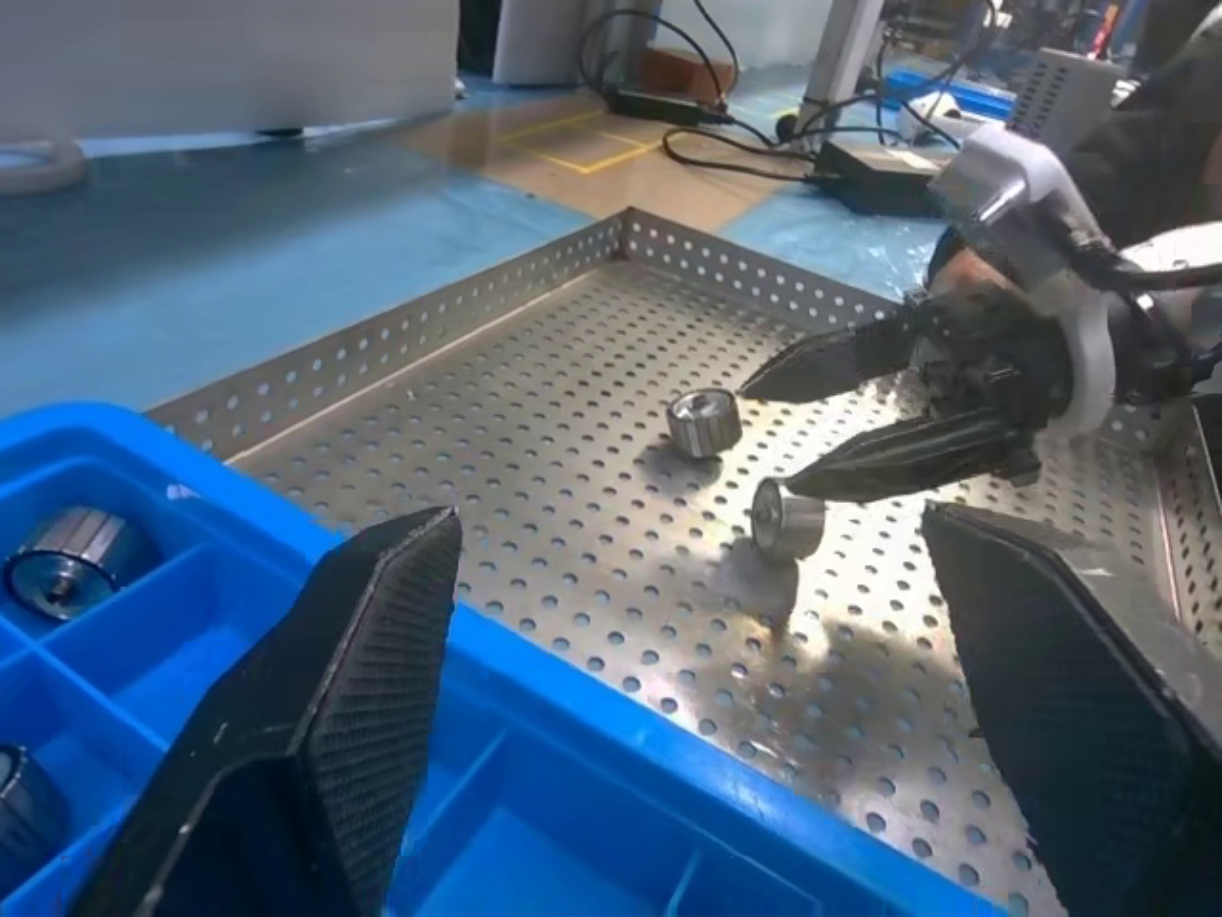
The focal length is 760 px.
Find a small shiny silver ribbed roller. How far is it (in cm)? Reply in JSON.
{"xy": [701, 419], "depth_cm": 37.6}
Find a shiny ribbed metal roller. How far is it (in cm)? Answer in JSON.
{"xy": [86, 553], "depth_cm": 24.0}
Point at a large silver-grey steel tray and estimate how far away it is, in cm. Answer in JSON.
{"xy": [506, 396], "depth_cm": 41.4}
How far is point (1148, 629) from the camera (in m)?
0.07
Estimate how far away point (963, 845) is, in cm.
23.7
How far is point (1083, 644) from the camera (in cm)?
7.0
